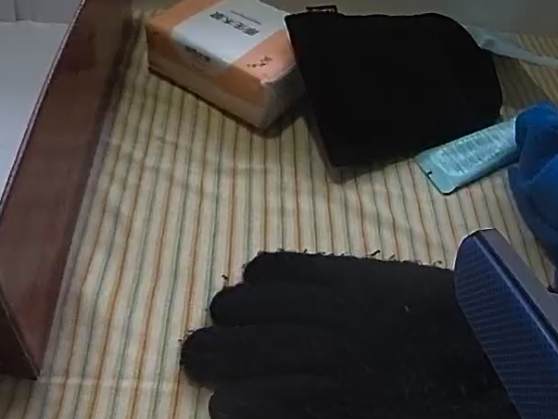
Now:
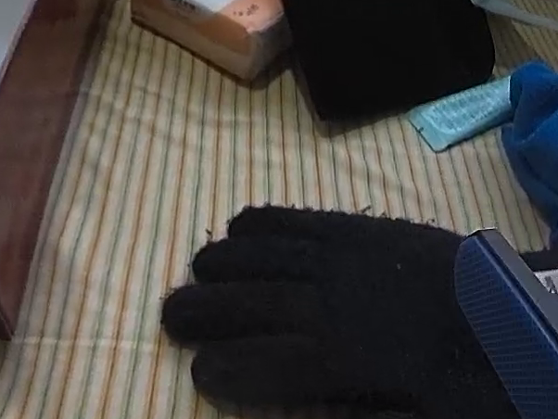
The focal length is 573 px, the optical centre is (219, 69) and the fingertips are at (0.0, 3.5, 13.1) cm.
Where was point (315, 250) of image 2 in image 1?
[327, 294]
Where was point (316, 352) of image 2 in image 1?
[326, 390]
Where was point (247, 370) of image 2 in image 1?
[261, 406]
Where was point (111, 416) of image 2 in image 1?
out of view
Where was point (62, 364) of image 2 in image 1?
[86, 403]
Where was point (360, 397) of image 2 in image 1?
out of view
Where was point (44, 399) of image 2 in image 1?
out of view
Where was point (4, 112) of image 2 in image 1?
[32, 163]
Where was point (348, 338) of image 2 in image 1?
[358, 376]
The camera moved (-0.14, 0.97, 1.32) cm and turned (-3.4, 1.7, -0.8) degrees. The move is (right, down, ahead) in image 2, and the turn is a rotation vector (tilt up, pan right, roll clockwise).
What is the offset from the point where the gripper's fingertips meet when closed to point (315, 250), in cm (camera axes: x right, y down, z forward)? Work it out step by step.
Match in image 1: (327, 294)
Lens distortion: too large to triangulate
Depth: about 23.5 cm
Right of the camera: about 4.1 cm
Down from the camera: about 7.8 cm
From the fingertips = (right, down, depth) - fingertips = (4.1, 7.8, 23.5) - (0.0, 3.5, 13.1) = (4.1, 4.3, 10.4) cm
Between the fingers? no
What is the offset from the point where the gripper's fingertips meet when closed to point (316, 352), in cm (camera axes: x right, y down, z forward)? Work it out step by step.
Match in image 1: (326, 390)
Lens distortion: too large to triangulate
Depth: about 19.8 cm
Right of the camera: about 3.7 cm
Down from the camera: about 10.8 cm
From the fingertips = (right, down, depth) - fingertips = (3.7, 10.8, 19.8) - (0.0, 3.5, 13.1) = (3.7, 7.3, 6.7) cm
Between the fingers? no
